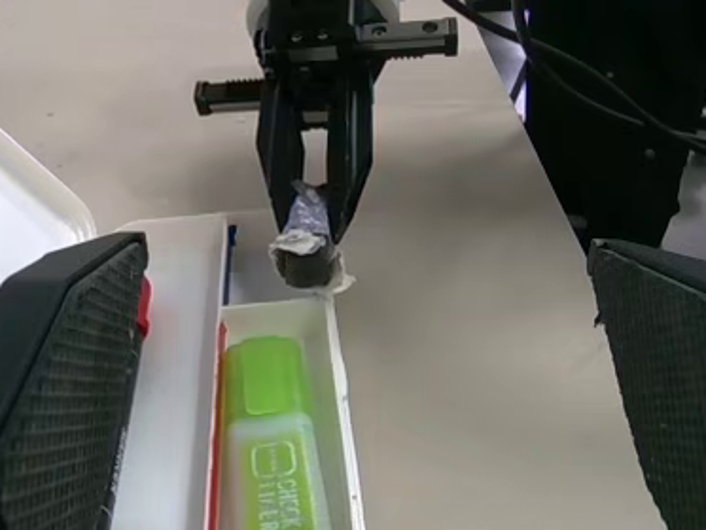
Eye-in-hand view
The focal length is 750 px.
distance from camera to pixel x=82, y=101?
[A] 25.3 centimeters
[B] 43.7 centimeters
[B]
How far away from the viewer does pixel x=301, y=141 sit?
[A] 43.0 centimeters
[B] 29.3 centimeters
[B]
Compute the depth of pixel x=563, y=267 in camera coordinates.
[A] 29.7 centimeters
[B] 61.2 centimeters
[A]
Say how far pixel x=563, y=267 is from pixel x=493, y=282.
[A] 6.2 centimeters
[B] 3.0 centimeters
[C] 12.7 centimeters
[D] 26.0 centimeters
[B]
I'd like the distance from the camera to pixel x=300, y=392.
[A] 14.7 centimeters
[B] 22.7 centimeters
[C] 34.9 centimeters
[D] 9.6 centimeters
[B]
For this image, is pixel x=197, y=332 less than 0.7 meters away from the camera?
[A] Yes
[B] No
[A]
